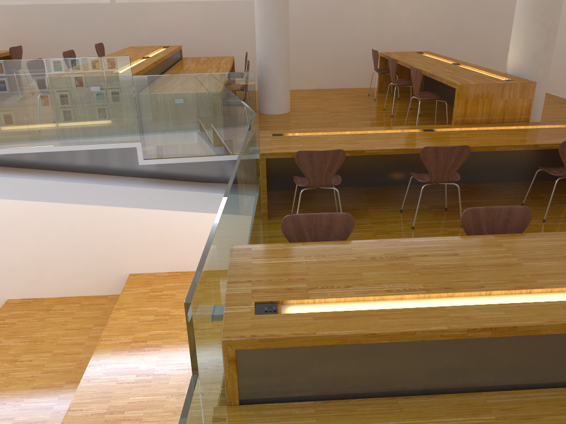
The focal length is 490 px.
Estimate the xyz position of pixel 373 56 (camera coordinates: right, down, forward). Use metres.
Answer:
(1.32, -2.27, 7.17)

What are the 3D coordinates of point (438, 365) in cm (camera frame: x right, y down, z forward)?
(60, 60, 191)

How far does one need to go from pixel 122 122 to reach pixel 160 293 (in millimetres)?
4835

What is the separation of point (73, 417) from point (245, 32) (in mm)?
6019

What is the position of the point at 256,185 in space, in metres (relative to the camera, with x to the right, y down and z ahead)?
(-0.24, -0.25, 4.55)

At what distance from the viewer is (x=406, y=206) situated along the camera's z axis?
4458 mm

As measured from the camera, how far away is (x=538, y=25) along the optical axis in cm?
488

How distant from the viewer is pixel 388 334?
1818 millimetres

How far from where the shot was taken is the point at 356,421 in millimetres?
1825

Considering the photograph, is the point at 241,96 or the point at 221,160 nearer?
the point at 241,96

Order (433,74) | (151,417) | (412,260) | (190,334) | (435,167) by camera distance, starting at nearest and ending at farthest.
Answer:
1. (190,334)
2. (412,260)
3. (435,167)
4. (433,74)
5. (151,417)

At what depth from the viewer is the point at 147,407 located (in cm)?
625

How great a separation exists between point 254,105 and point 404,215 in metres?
1.71

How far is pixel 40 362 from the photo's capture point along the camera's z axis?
7749 mm

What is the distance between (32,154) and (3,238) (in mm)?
5100

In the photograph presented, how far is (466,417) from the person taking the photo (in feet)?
6.01

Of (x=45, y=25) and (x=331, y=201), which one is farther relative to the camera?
(x=45, y=25)

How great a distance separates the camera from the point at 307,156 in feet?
12.2

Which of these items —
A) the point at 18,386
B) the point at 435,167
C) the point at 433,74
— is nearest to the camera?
the point at 435,167

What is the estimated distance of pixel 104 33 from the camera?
767cm

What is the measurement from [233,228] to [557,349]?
5.66 ft

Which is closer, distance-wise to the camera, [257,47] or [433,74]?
[433,74]

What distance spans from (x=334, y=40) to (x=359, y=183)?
388 centimetres
